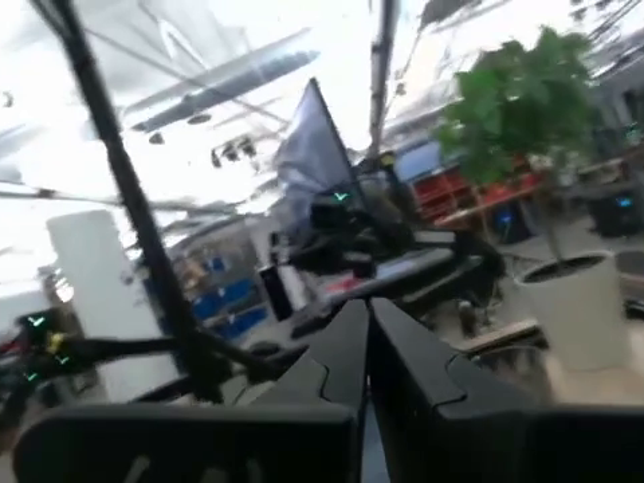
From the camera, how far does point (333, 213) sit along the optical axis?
68.3 cm

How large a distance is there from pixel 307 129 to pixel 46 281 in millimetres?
4221

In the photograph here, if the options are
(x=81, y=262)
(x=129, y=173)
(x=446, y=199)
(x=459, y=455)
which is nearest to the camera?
(x=459, y=455)

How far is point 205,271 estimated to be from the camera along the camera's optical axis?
5.135 m

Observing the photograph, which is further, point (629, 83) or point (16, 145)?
point (629, 83)

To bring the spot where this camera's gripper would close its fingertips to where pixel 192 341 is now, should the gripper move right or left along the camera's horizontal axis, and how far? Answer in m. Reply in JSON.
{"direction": "left", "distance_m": 0.248}

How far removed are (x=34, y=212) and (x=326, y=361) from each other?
500.5cm

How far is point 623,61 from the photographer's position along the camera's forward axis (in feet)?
16.170

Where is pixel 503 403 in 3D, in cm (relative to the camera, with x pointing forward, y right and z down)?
(5.8, 2.5, 2.2)

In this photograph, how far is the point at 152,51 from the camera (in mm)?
4054

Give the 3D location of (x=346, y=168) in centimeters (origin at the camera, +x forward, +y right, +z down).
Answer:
(107.1, 6.1, -18.0)

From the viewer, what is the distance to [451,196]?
217.22 inches

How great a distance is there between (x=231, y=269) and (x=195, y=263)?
1.393 ft

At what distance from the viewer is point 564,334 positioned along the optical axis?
0.598 m

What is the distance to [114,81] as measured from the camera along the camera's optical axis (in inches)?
163.32

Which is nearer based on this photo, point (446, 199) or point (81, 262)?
point (81, 262)

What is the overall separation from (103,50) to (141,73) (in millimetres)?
379

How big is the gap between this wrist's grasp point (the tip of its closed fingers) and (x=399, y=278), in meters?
0.715

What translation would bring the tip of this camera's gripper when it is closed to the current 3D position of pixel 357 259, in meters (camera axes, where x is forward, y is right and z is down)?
(0.531, 0.041, 0.007)

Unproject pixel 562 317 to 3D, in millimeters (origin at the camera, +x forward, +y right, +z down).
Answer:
(593, 332, 105)

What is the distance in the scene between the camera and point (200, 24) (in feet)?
13.215

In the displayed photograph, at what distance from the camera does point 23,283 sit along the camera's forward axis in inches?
167.35

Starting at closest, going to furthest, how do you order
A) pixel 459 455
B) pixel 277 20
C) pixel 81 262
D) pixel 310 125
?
pixel 459 455, pixel 310 125, pixel 81 262, pixel 277 20

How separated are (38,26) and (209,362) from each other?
12.219 feet

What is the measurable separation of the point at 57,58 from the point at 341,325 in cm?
441.3

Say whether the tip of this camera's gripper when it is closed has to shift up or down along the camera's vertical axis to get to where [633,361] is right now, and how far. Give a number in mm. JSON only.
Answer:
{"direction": "down", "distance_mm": 138}
